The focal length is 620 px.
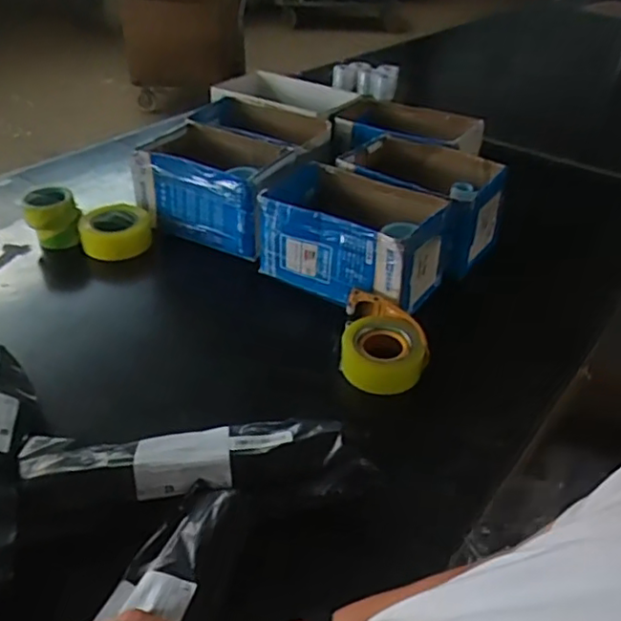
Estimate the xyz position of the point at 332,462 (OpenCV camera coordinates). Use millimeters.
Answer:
(25, 167, 681)

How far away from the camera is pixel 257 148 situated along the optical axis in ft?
4.034

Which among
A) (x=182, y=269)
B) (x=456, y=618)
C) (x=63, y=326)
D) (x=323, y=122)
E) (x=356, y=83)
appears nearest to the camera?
(x=456, y=618)

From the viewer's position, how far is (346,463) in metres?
0.683

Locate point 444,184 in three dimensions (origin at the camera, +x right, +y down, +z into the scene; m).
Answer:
(0.261, -0.244, 1.208)

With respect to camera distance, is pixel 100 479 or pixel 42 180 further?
pixel 42 180

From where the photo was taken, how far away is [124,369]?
2.949 ft

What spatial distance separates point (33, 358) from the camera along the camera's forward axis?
34.63 inches

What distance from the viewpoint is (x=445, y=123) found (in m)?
1.383

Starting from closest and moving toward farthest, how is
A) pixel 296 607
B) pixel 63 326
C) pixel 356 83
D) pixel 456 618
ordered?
pixel 456 618
pixel 296 607
pixel 63 326
pixel 356 83

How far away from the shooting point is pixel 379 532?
0.672m

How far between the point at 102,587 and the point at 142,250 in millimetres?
668

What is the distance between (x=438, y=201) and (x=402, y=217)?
103 mm

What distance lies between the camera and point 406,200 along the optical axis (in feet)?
3.500

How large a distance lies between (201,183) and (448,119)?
597 mm

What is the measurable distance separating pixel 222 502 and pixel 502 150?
1.240m

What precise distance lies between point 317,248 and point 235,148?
0.394 m

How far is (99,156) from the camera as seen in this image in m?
1.491

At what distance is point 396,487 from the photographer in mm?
684

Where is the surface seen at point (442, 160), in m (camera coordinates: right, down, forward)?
(0.257, -0.290, 1.206)

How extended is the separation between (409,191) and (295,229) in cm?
21.0

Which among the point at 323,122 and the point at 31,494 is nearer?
the point at 31,494

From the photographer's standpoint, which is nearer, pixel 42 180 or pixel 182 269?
pixel 182 269
